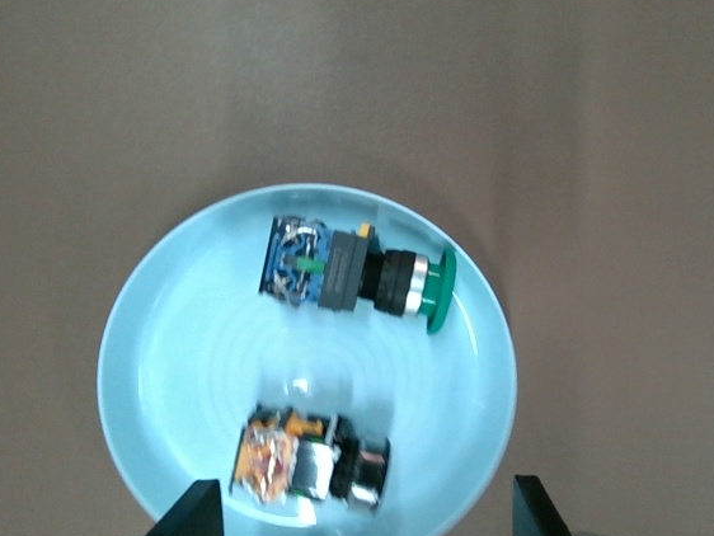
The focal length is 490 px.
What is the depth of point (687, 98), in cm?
23.2
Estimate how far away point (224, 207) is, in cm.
20.4
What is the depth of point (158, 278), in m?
0.215
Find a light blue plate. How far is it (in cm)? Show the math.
Pixel: (198, 347)
Edges: (138, 264), (478, 497)
Apparent span = sqrt((478 - 138)^2 + (497 - 264)^2) = 412 px
True span: about 18.6 cm
Depth = focal length * true span / apparent span = 490 * 18.6 / 412 = 22.1 cm
